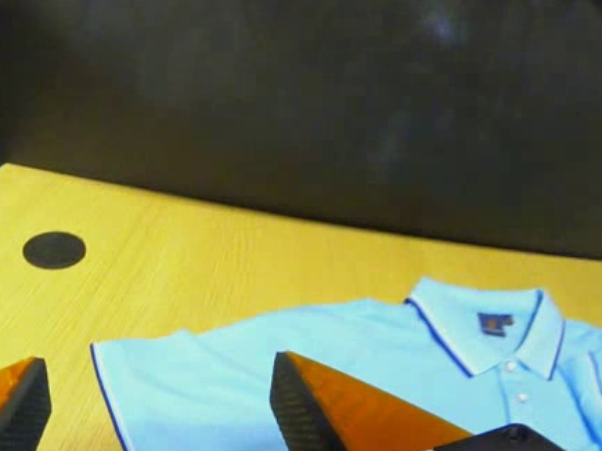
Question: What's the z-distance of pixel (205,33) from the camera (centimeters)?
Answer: 31.9 cm

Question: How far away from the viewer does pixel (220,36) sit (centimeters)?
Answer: 32.2 cm

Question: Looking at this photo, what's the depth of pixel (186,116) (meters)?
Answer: 0.367 m

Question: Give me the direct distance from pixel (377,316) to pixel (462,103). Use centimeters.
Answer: 21.8 cm

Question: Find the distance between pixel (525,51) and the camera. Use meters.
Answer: 0.339 m

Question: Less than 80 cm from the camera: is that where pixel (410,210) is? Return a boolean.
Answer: true

